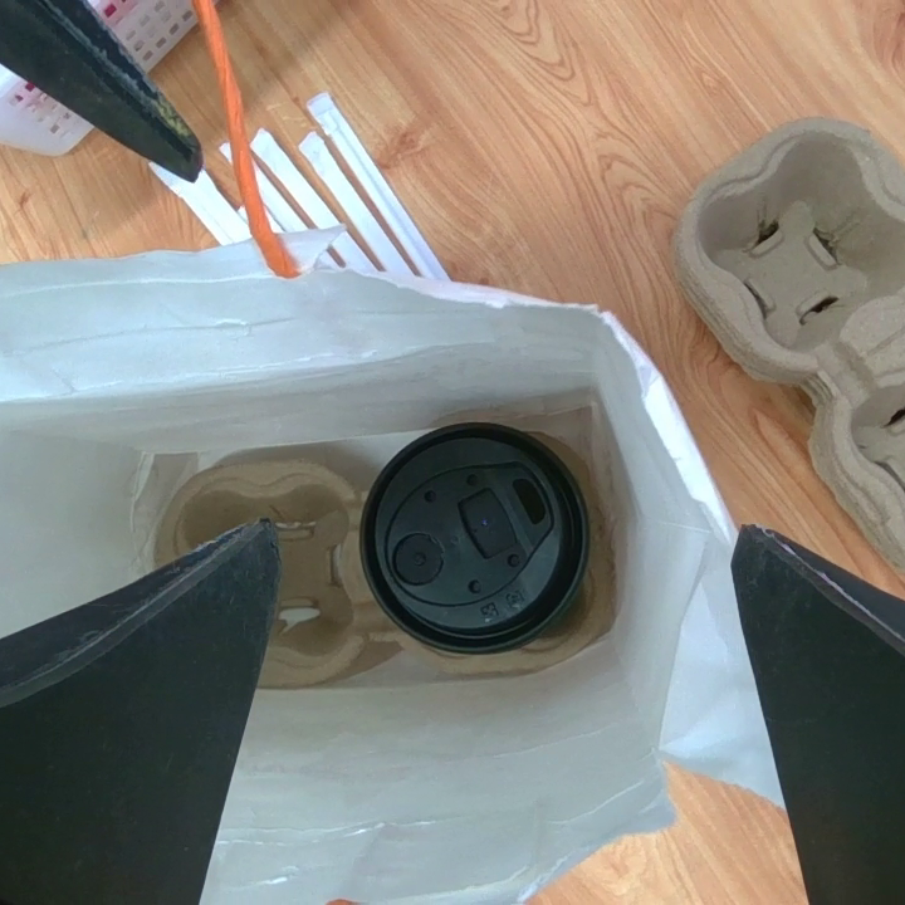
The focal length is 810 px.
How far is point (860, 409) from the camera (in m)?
0.362
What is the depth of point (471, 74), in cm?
45.2
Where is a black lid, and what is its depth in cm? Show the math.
Position in the image: (474, 538)
Opposite edges: (474, 424), (474, 652)
Span in pixels = 652 − 424 = 228 px
True span ≈ 8.5 cm
Depth = focal length × true span / span in pixels = 810 × 8.5 / 228 = 30.2 cm
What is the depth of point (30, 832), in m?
0.074
